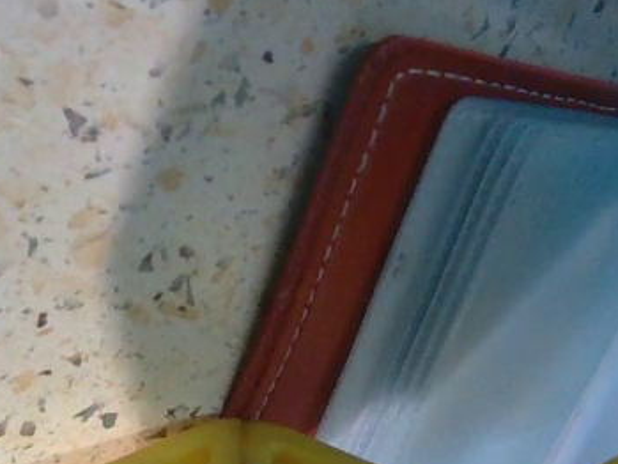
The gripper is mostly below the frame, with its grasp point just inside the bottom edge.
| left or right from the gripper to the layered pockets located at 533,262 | right |
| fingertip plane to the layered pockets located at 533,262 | 0.7 inches |
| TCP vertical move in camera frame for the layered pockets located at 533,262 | up |
